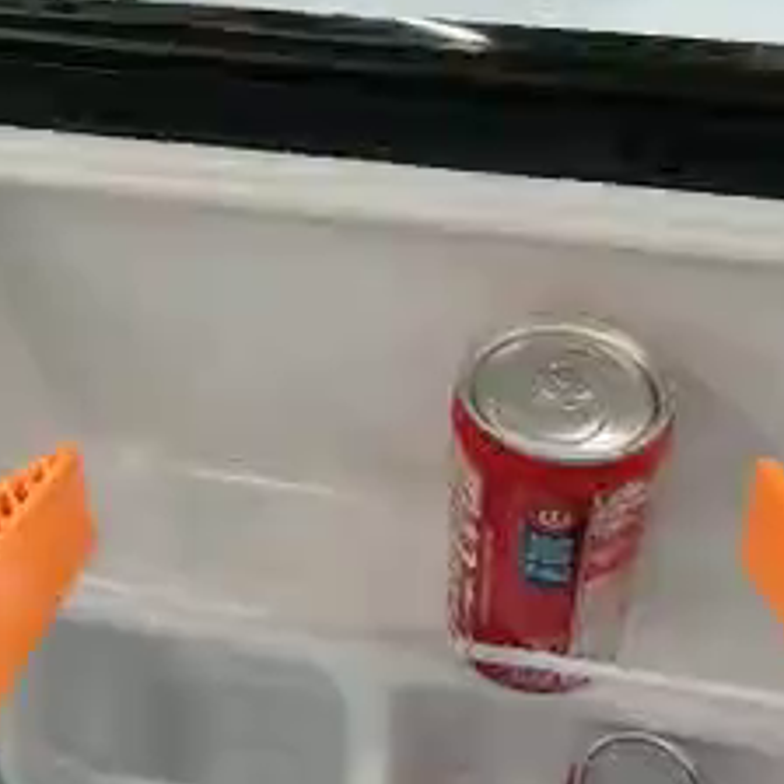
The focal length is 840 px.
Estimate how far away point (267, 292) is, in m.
0.252
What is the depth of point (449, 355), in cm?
25.0
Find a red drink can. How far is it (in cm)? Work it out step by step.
Pixel: (558, 400)
Edges: (454, 503), (647, 507)
Span in the image = sqrt((647 - 454)**2 + (507 - 503)**2) = 193 px
True span ~ 4.9 cm
Depth = focal length * true span / span in the image = 840 * 4.9 / 193 = 21.3 cm
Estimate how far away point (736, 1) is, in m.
2.920
